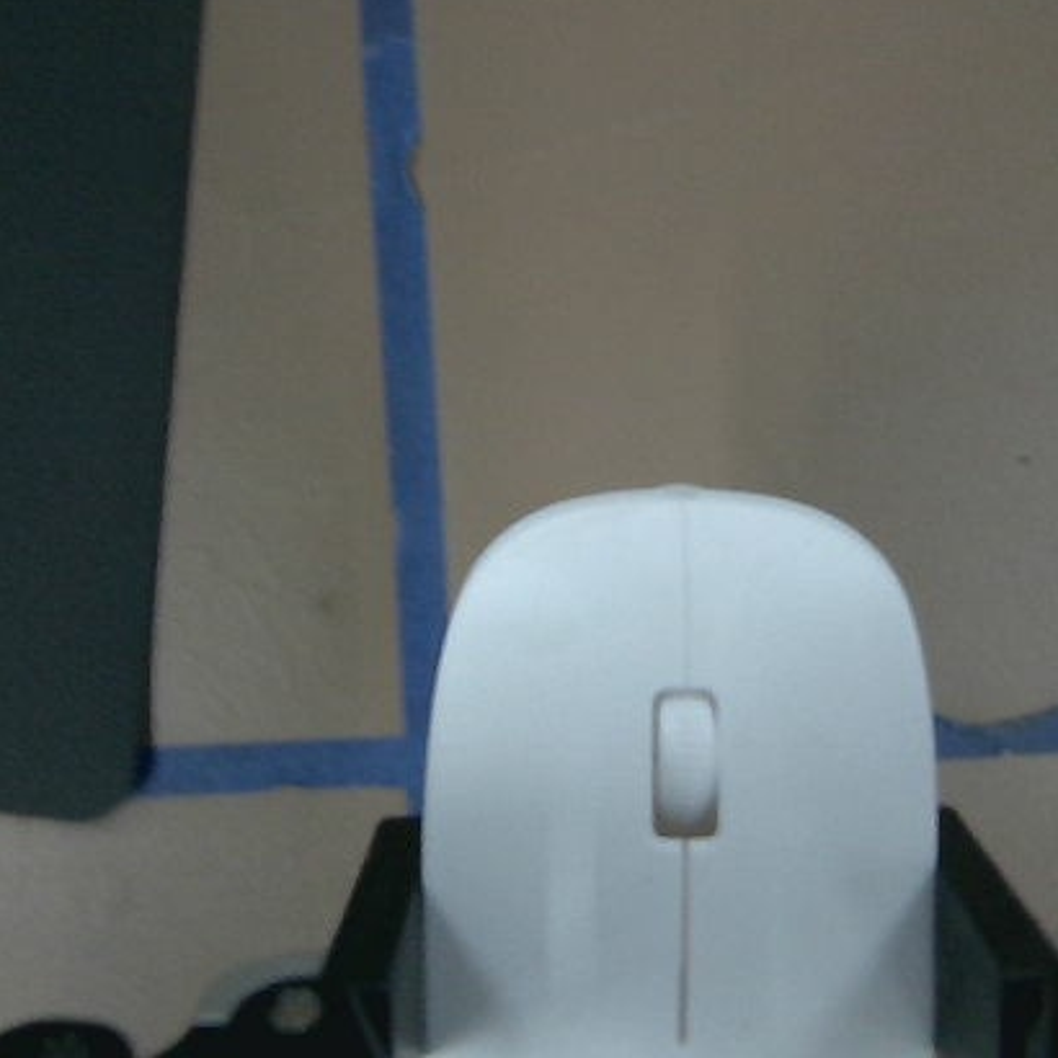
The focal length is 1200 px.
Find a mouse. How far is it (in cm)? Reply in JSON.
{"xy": [682, 806], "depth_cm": 13.0}
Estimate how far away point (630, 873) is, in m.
0.131
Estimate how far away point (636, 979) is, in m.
0.131
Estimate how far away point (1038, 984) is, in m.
0.113
